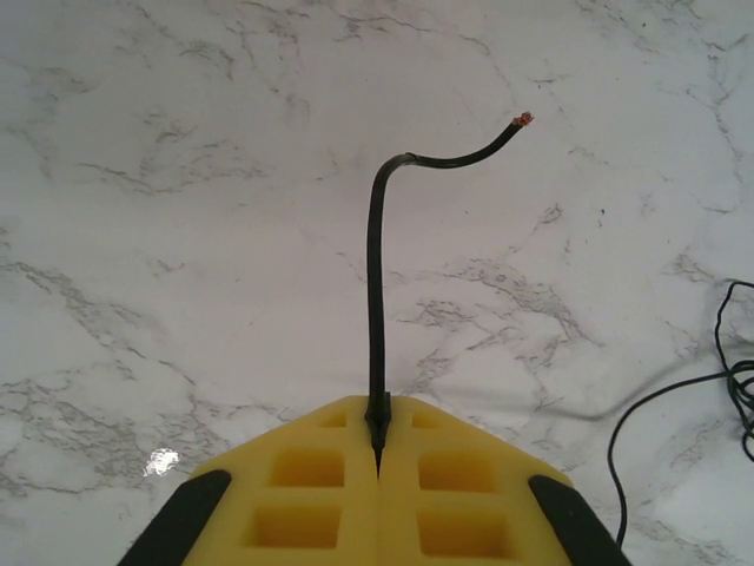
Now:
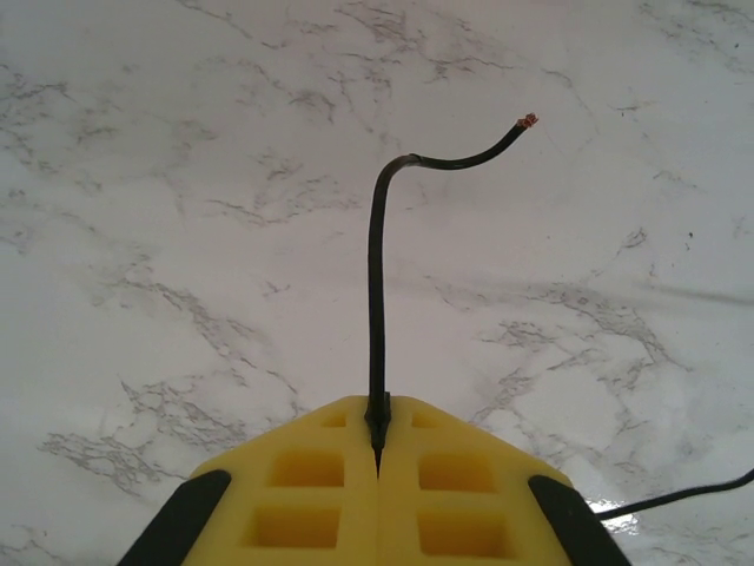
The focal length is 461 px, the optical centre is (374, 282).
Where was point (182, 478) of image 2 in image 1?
[58, 489]
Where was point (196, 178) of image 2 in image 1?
[66, 137]
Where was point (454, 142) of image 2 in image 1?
[367, 107]
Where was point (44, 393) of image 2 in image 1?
out of view
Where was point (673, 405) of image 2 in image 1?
[586, 380]
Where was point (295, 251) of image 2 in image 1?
[189, 225]
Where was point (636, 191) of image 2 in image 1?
[552, 166]
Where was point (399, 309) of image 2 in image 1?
[310, 289]
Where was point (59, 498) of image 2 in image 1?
out of view
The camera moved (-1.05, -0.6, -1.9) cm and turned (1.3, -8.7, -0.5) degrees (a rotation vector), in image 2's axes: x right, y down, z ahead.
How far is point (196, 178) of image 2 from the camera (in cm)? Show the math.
Match in image 1: (66, 137)
Lens distortion: small
Without the rotation = (66, 137) rotated by (-1.3, 8.7, 0.5) degrees = (161, 158)
Shift in x = 161 - 196 = -35 px
Pixels from centre = 161 - 374 = -213 px
Depth = (focal length * move right - pixels from centre * move ahead) / shift = (461 * (-1.05) - (-213) * (-1.9)) / (-35) = (-484.05 - 404.7) / (-35) = -888.75 / (-35) = 25.4 cm
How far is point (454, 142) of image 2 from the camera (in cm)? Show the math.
Match in image 1: (367, 107)
Lens distortion: small
Without the rotation = (367, 107) rotated by (-1.3, 8.7, 0.5) degrees = (439, 118)
Shift in y = 118 - 142 = -24 px
Pixels from centre = 118 - 282 = -164 px
Depth = (focal length * move down - pixels from centre * move ahead) / shift = (461 * (-0.6) - (-164) * (-1.9)) / (-24) = (-276.6 - 311.6) / (-24) = -588.2 / (-24) = 24.5 cm
